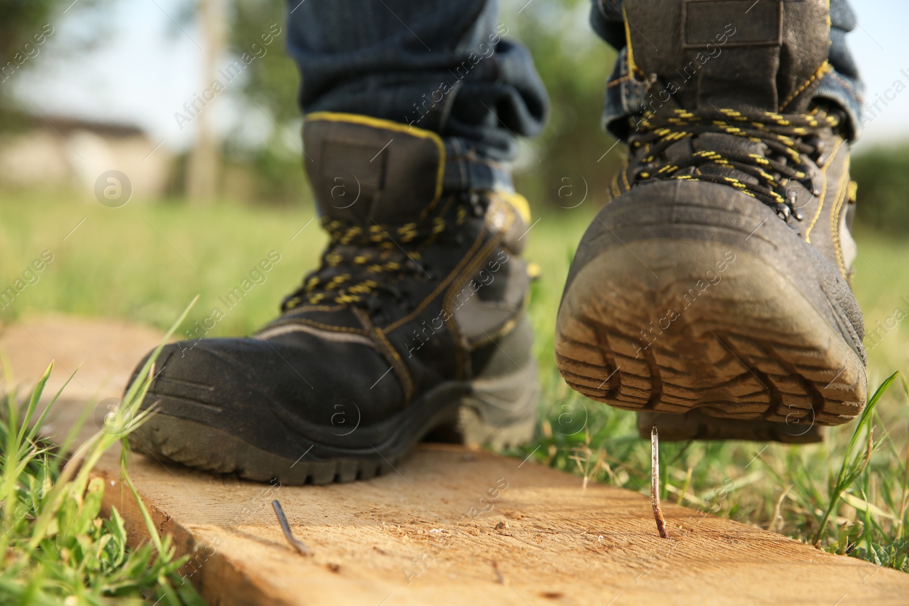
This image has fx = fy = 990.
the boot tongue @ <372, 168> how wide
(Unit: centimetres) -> about 8.8 centimetres
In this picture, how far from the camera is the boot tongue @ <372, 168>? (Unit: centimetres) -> about 61.5 centimetres
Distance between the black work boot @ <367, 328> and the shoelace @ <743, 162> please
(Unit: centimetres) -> about 23.5 centimetres
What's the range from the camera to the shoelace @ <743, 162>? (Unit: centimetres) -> about 48.4 centimetres
